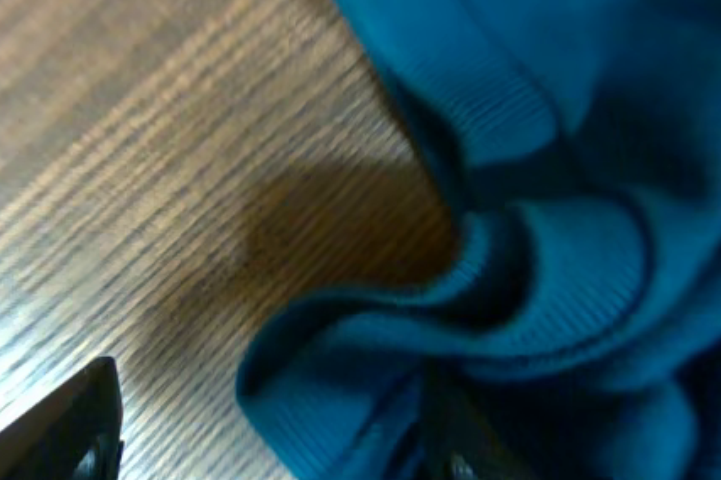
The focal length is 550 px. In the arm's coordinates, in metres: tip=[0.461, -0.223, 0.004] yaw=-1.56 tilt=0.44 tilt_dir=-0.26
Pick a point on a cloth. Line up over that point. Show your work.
Cloth: at (586, 17)
Going straight down, the gripper lands at: (282, 385)
Gap right in the picture ≈ 0.059 m
Gap up in the picture ≈ 0.067 m
Picture right, in the arm's axes = (cos(yaw), sin(yaw)) = (cos(-1.56), sin(-1.56)) = (0.011, -1.000)
Picture up, in the arm's axes = (-sin(yaw), cos(yaw)) = (1.000, 0.011)
Move = gap right · picture right + gap up · picture up = 0.059 · (0.011, -1.000) + 0.067 · (1.000, 0.011) = (0.068, -0.058) m
Target = tip + move = (0.461, -0.223) + (0.068, -0.058) = (0.529, -0.281) m
Length of the move = √(0.068² + (-0.058)²) = 0.089 m
Lined up already (within 0.02 m)? 0.089 ≥ 0.02, so no
